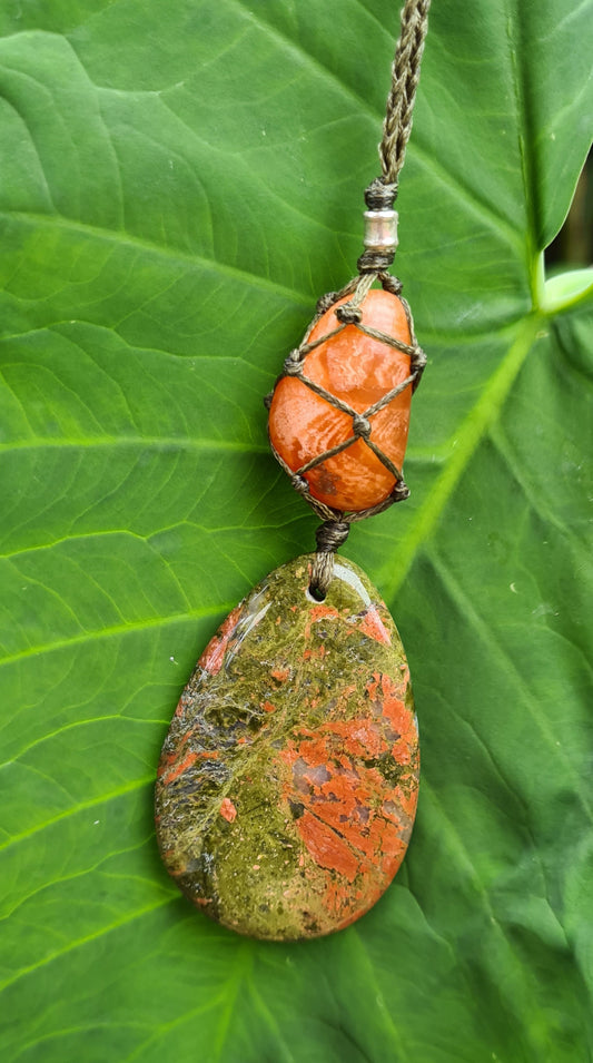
the macrame knot near 326,555 depth value ... 16.6 centimetres.
the wrapped orange stone near 359,394 camera depth ... 15.8 centimetres.
lens-to-teardrop pendant near 293,759 distance ... 17.0 centimetres.
lens-to-point at 432,766 distance ... 18.0 centimetres.
distance between the teardrop pendant near 293,759 and the wrapped orange stone near 359,394 ... 4.6 centimetres.
Euclidean distance the point at 254,542 to the macrame knot near 326,555 ... 1.1 centimetres.
the point at 15,341 depth ... 15.7 centimetres.
